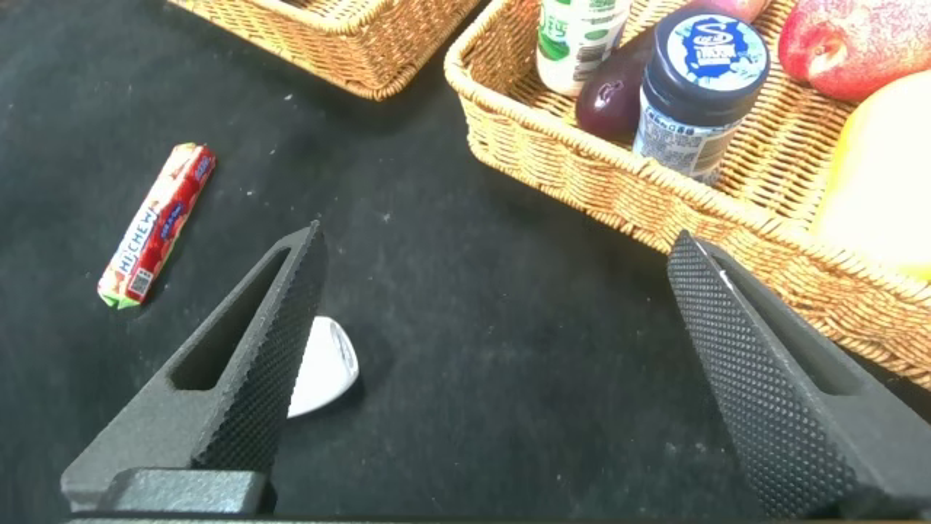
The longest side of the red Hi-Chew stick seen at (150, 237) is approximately 13.2 centimeters.
